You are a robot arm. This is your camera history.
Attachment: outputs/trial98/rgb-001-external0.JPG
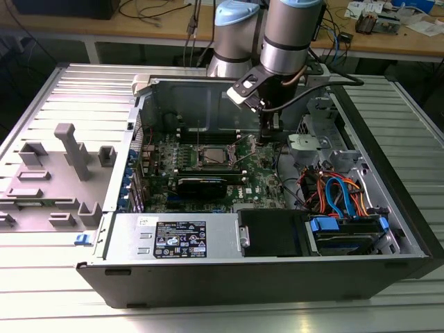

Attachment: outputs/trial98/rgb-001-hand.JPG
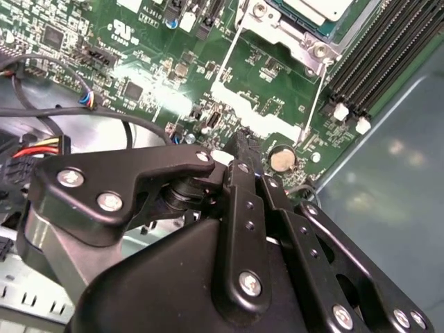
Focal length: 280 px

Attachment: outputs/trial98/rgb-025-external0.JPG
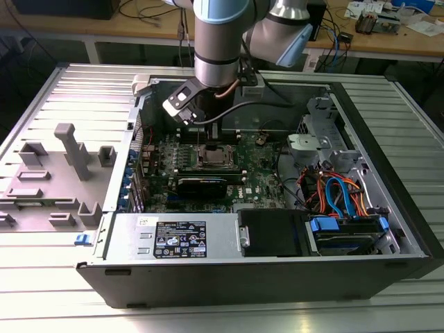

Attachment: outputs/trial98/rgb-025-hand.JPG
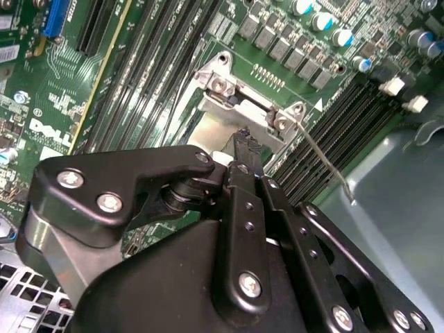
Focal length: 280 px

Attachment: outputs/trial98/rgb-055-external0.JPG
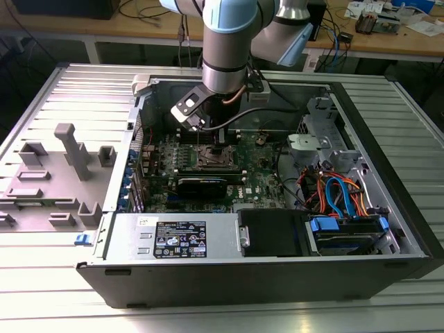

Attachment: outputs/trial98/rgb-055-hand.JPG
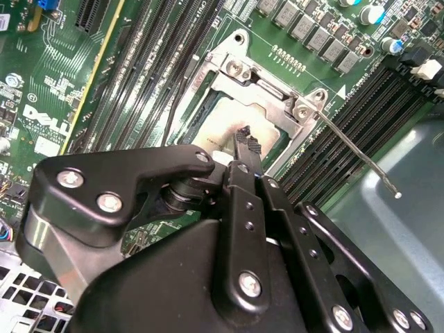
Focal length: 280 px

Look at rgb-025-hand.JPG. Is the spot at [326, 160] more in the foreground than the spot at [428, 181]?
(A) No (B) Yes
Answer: (A)
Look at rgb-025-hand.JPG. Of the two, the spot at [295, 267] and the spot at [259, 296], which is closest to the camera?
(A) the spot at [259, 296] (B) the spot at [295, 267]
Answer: (A)
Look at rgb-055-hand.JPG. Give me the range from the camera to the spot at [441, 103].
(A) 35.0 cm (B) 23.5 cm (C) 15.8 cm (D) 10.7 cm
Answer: (C)
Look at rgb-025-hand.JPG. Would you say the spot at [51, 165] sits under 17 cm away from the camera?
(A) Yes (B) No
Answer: (A)
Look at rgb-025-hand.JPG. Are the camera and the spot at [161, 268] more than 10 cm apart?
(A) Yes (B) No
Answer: (B)
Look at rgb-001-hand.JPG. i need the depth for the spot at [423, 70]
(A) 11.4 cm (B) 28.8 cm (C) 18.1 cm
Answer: (C)
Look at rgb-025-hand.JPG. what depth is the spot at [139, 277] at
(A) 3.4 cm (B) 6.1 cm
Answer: (B)
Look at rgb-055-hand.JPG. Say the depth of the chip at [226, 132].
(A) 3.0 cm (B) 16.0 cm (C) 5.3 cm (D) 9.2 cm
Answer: (B)
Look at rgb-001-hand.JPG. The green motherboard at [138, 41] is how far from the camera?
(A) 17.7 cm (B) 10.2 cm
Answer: (A)
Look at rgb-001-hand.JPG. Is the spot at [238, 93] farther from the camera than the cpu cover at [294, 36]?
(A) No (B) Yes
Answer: (B)
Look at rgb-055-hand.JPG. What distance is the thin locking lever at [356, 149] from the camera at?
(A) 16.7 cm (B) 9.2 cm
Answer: (A)
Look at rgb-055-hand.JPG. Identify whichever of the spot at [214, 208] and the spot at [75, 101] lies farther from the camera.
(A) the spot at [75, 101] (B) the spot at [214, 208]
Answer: (A)
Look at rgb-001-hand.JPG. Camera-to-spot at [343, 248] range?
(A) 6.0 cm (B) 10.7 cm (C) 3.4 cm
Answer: (B)
